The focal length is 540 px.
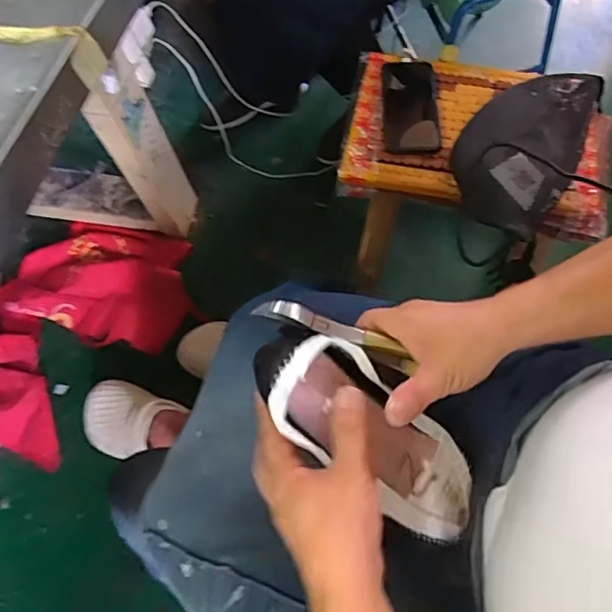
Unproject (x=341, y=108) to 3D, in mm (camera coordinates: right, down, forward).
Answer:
(81, -441, 1115)

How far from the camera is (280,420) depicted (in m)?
0.422

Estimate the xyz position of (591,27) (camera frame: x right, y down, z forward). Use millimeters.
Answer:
(768, -741, 1245)

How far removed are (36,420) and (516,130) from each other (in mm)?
936

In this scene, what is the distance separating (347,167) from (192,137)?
580 millimetres

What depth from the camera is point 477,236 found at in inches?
24.94

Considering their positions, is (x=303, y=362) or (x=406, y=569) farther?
(x=406, y=569)

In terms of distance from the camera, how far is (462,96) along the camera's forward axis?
72.1 centimetres

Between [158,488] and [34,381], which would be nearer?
[158,488]

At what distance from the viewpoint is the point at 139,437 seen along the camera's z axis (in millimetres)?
987

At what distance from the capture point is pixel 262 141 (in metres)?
1.181

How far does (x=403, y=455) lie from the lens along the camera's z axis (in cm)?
45.2

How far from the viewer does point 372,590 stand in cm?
38.0

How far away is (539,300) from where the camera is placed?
0.415 meters

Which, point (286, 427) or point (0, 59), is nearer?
point (286, 427)

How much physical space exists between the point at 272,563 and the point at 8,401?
74.1 cm

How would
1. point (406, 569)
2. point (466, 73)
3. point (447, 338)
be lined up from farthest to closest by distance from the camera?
point (466, 73)
point (406, 569)
point (447, 338)

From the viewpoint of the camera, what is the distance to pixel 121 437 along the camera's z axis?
0.987 m

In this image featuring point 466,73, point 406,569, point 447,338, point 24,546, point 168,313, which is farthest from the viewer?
point 168,313

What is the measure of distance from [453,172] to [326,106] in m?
0.519

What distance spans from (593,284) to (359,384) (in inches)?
7.86

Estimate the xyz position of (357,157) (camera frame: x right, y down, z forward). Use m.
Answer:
(0.074, -0.209, 0.710)

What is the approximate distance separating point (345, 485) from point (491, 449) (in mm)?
209
